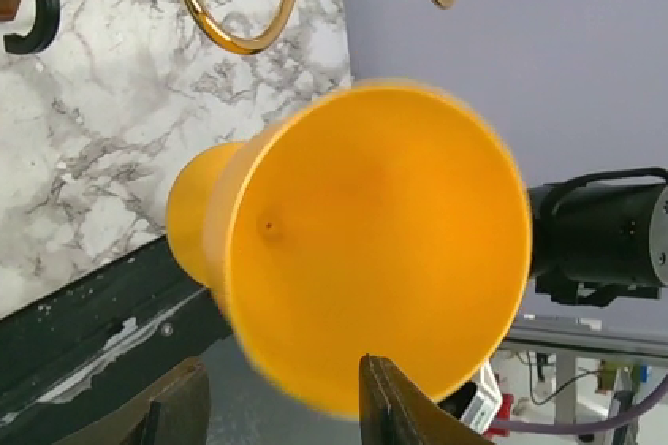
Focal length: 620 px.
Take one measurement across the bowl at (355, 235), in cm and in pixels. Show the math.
Physical span ≈ 8.5 cm
Edge pixels: (226, 319), (521, 184)
Apparent span = √((521 − 226)² + (319 − 184)²) = 324 px
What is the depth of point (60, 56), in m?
0.438
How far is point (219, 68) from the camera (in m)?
0.593
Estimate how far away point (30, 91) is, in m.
0.420
